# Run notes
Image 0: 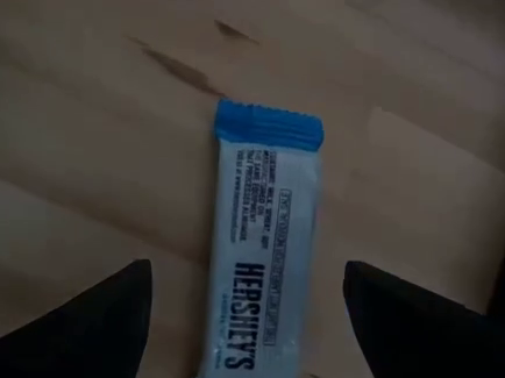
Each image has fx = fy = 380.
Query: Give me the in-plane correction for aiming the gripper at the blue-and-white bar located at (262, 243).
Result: right by 0.1 inches; up by 0.3 inches
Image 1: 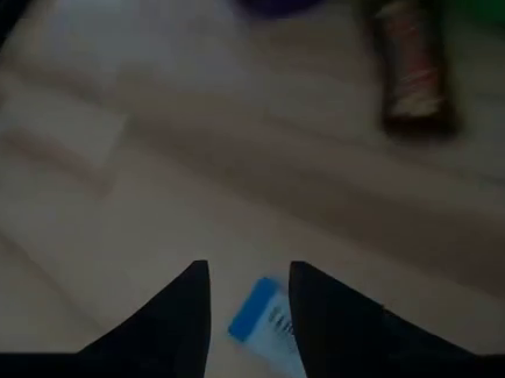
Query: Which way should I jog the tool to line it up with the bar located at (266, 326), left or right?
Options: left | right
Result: right
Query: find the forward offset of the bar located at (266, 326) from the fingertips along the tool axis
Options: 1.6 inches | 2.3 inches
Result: 2.3 inches
